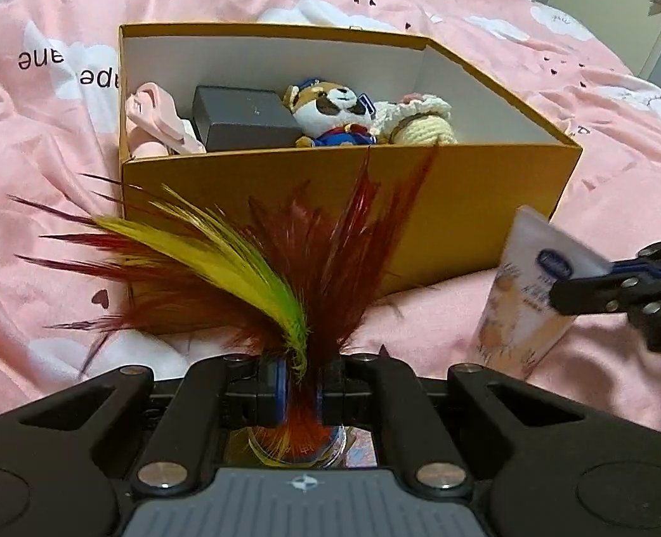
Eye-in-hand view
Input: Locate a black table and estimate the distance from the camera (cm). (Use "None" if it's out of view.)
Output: None
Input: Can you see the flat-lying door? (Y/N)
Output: N
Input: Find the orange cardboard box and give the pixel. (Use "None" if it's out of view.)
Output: (467, 207)
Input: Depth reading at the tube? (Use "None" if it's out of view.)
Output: 23.1cm
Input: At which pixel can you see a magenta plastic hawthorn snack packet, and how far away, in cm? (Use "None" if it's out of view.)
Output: None
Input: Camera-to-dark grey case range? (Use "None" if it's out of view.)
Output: 34.3cm
